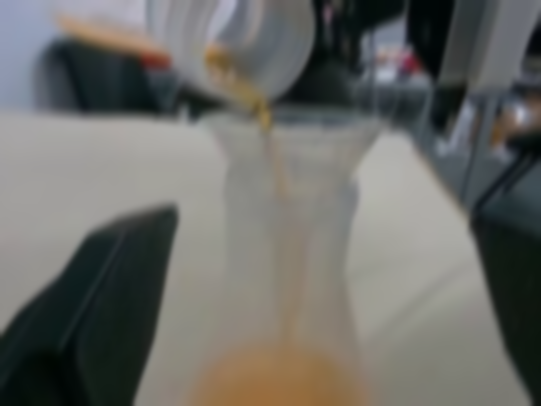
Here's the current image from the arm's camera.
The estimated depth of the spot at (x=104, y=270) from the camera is 0.067 metres.
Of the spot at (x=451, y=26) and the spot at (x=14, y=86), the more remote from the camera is the spot at (x=14, y=86).
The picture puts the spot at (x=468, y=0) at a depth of 0.117 metres.
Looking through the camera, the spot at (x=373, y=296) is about 0.298 metres away.
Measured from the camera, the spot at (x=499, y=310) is 0.086 metres away.
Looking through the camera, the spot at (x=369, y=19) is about 0.157 metres away.
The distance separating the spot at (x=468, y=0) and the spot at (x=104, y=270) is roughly 0.116 metres.
